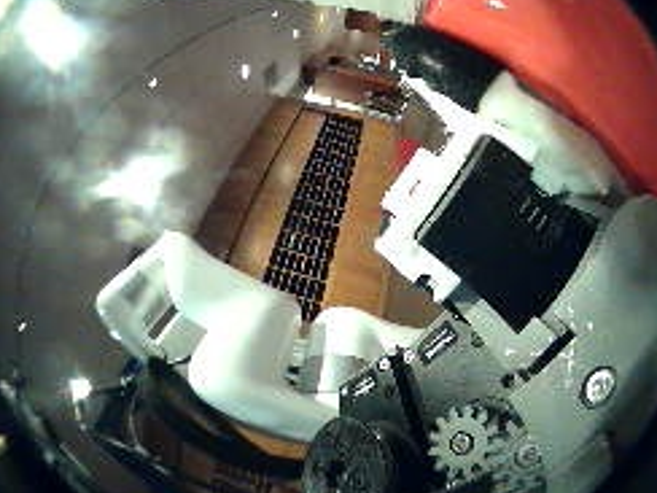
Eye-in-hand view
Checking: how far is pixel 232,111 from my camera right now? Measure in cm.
266.1 cm

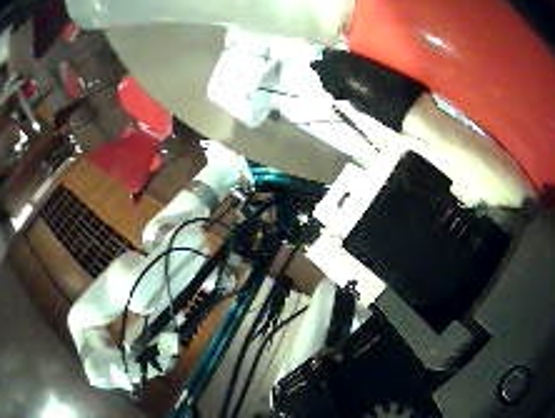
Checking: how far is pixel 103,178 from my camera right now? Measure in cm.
265.4 cm

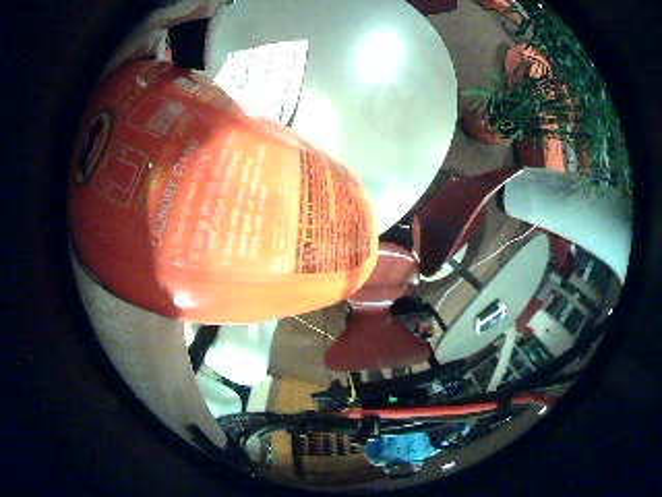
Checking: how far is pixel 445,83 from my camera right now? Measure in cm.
27.2 cm

